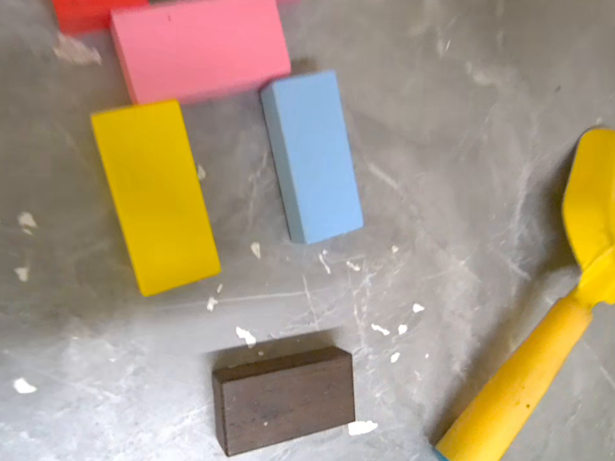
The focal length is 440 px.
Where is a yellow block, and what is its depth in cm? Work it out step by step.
Pixel: (139, 135)
Edge pixels: (116, 206), (198, 183)
Apparent span = √((198 − 116)² + (206 − 183)²) = 85 px
Real span ≈ 3.0 cm
Distance = focal length × real span ÷ apparent span = 440 × 3.0 ÷ 85 = 15.5 cm
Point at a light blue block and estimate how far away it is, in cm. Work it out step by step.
Pixel: (305, 116)
Edge pixels: (276, 165), (350, 150)
Apparent span = √((350 − 276)² + (165 − 150)²) = 76 px
Real span ≈ 3.1 cm
Distance = focal length × real span ÷ apparent span = 440 × 3.1 ÷ 76 = 17.9 cm
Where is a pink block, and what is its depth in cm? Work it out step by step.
Pixel: (200, 49)
Edge pixels: (119, 61), (284, 37)
Apparent span = √((284 − 119)² + (61 − 37)²) = 167 px
Real span ≈ 6.2 cm
Distance = focal length × real span ÷ apparent span = 440 × 6.2 ÷ 167 = 16.3 cm
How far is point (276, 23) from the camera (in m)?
0.17
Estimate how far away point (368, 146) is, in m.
0.20
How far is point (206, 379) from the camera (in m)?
0.18
